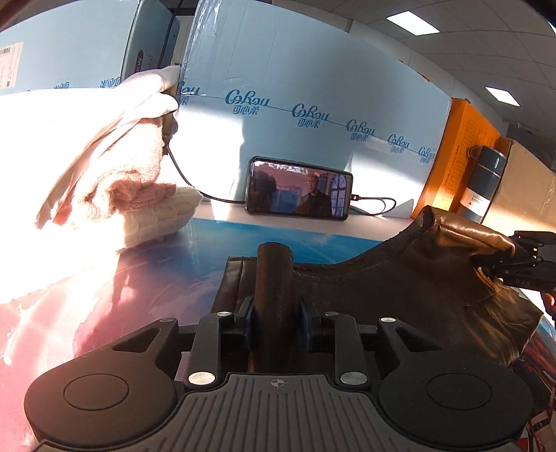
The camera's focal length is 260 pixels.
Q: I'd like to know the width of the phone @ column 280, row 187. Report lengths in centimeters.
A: 7.4 cm
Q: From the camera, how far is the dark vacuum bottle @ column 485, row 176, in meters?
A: 0.399 m
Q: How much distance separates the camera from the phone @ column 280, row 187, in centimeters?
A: 34.2 cm
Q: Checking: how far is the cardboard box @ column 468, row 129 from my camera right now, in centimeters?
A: 39.4 cm
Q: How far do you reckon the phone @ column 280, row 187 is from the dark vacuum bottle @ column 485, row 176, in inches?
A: 17.0 in
